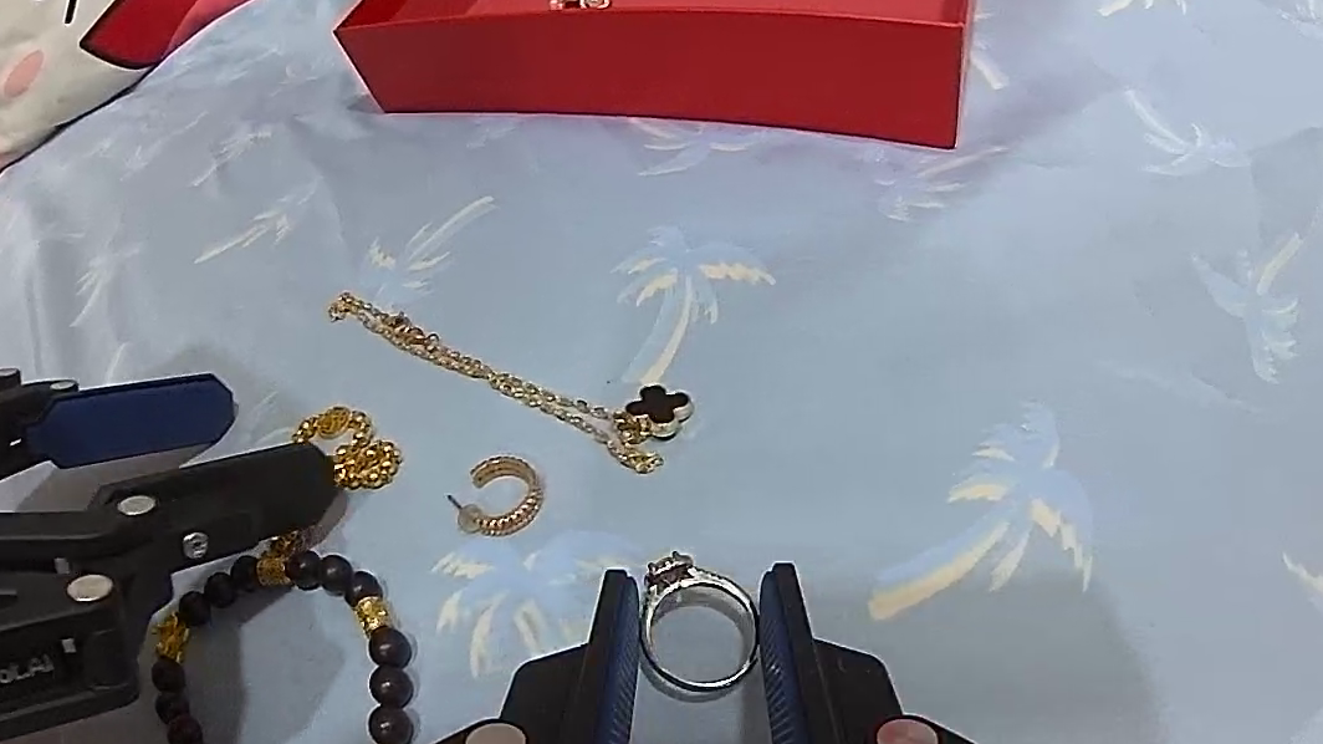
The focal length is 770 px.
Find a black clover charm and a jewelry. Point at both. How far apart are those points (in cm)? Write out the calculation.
Black clover charm: at (665, 408), depth ≈ 16.9 cm
Jewelry: at (672, 582), depth ≈ 13.7 cm
Difference in the image plane ≈ 3.2 cm
Depth difference = 16.9 − 13.7 = 3.2 cm
Distance = √(difference in the image plane² + depth difference²) = √(3.2² + 3.2²) = 4.5 cm
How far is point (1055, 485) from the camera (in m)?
0.14
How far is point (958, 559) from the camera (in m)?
0.14
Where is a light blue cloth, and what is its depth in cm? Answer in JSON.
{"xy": [1231, 426], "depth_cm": 14.7}
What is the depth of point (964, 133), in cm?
23.0
